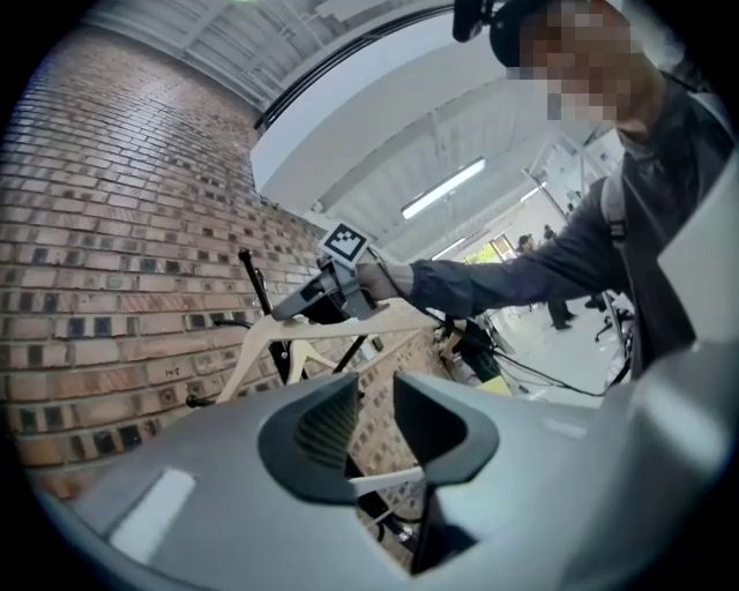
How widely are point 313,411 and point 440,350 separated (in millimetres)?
2614

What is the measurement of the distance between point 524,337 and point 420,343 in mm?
2123

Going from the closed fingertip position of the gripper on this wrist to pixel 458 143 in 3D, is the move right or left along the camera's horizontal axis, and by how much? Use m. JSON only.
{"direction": "right", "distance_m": 1.006}

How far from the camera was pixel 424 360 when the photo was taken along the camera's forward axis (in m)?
1.661

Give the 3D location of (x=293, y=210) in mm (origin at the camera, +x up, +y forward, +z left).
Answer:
(559, 1078, 539)

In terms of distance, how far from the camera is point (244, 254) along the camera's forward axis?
234mm

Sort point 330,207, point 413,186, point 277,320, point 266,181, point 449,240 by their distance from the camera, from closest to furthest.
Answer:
1. point 277,320
2. point 266,181
3. point 330,207
4. point 413,186
5. point 449,240

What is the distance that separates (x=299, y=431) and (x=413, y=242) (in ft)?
12.525

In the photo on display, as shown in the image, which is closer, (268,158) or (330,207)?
(268,158)

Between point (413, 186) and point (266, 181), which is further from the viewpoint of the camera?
point (413, 186)

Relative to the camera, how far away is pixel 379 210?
2.178 meters

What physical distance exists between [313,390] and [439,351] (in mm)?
2633

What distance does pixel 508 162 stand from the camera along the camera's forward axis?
206.8 centimetres

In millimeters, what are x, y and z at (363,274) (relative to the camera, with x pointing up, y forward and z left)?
(27, 267, 14)

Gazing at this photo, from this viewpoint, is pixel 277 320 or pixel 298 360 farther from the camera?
pixel 298 360

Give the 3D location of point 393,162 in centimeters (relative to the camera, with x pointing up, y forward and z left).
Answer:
(113.4, 130.9, -18.6)

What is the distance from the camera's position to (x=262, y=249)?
2.243ft

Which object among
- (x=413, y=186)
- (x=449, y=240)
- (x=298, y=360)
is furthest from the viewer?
(x=449, y=240)

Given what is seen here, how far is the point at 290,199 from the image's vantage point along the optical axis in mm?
985

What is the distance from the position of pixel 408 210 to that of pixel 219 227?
1.724 meters

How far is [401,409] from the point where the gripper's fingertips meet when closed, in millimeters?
28

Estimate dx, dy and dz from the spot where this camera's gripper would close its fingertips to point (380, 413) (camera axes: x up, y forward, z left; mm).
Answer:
(-541, 626, -33)

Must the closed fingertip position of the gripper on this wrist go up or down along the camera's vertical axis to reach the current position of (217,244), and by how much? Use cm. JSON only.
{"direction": "up", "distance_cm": 22.6}

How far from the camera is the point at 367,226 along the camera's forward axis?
2399mm

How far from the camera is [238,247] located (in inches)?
22.67

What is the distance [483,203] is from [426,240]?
155.3 centimetres

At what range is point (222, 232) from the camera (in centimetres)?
53.3
